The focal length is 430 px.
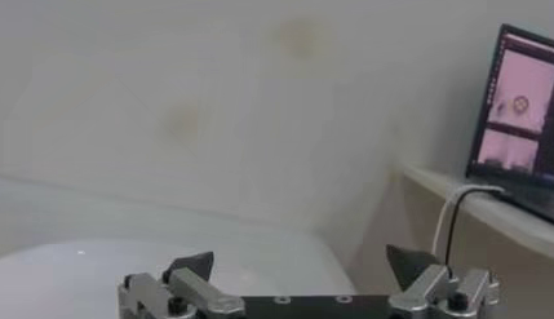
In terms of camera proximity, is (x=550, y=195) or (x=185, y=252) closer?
(x=185, y=252)

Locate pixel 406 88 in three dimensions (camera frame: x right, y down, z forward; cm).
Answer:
(23.0, -12.6, 75.3)

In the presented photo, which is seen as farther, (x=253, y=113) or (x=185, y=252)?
(x=253, y=113)

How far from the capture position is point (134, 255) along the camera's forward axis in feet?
1.600

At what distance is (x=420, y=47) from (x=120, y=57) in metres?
0.501

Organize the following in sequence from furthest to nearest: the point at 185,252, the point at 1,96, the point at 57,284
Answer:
1. the point at 1,96
2. the point at 185,252
3. the point at 57,284

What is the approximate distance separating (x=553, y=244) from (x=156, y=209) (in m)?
0.546

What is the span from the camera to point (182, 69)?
2.205ft

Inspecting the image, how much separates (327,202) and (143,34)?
416 mm

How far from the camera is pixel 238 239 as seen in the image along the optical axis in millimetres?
653

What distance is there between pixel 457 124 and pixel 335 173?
0.253m

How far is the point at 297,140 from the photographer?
73.6 cm

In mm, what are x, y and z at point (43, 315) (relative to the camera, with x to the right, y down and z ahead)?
(-202, 135, 368)

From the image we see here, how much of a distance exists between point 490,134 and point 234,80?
435 millimetres

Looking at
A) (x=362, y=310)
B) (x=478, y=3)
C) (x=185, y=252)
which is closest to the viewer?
(x=362, y=310)

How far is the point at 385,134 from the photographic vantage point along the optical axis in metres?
0.766

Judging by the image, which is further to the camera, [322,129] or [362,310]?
[322,129]

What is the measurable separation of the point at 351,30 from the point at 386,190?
0.296m

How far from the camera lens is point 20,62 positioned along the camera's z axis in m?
0.631

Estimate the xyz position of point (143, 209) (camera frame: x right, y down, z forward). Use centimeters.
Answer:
(-21.1, 8.0, 67.8)

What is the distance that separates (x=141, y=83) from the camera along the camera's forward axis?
666 mm

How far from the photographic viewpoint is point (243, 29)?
676 millimetres

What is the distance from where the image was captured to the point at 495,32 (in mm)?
765
